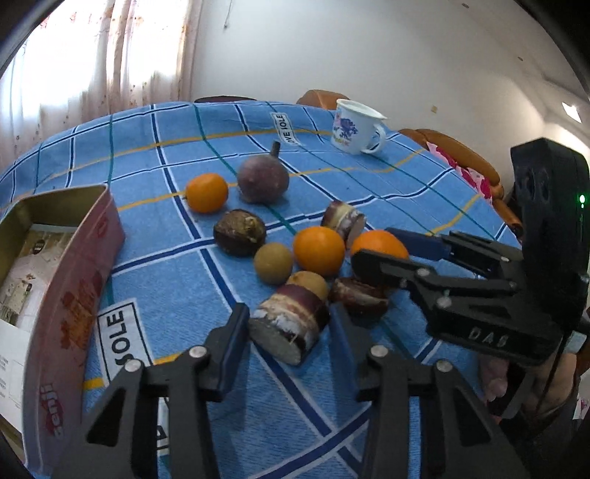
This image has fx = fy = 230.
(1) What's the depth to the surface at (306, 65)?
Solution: 172.5 centimetres.
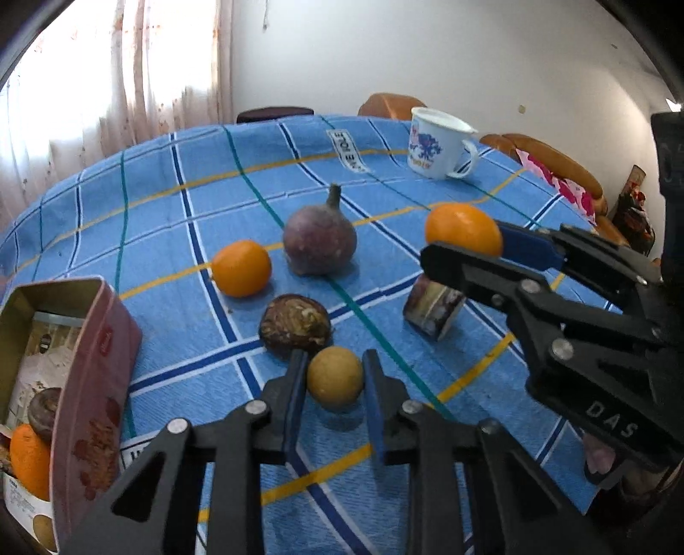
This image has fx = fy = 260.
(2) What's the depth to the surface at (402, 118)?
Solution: 104.7 centimetres.
